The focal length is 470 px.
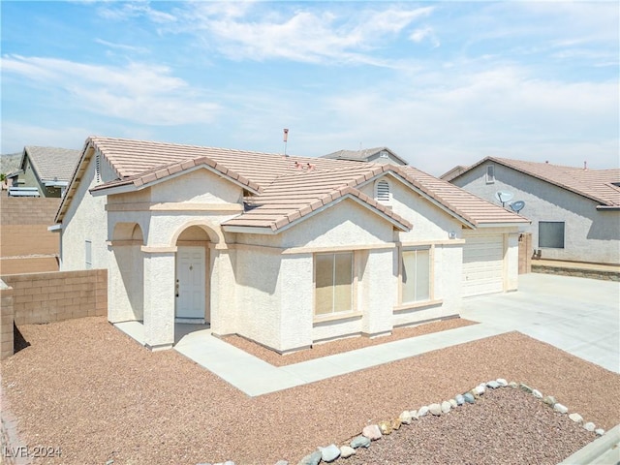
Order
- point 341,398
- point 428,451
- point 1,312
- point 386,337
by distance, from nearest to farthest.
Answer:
1. point 428,451
2. point 341,398
3. point 1,312
4. point 386,337

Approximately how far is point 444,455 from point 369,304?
5.51 meters

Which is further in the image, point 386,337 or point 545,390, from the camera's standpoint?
point 386,337

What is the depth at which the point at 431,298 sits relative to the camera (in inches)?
552

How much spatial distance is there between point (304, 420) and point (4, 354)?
734 cm

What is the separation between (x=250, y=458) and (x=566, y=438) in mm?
5067

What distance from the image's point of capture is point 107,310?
1397 centimetres

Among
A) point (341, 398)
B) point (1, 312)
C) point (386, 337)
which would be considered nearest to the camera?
point (341, 398)

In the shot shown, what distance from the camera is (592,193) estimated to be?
1008 inches

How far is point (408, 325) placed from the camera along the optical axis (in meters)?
13.5

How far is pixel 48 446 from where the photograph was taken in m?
6.61

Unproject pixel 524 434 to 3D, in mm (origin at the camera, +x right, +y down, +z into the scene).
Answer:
(3424, 3223, 7516)

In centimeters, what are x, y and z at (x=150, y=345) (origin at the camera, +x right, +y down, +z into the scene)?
(-367, 260, 1084)

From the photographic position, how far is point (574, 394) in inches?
361

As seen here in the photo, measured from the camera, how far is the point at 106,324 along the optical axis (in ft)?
43.5

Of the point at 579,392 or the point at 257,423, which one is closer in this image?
the point at 257,423

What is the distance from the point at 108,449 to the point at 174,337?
5.45m

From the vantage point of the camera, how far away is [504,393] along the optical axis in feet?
29.1

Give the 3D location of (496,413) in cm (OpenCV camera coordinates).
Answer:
(320, 310, 809)

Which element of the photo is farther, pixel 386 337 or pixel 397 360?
pixel 386 337

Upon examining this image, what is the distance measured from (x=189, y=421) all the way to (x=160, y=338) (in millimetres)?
4010

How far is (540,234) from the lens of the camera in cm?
2758

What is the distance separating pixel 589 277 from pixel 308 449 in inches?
845
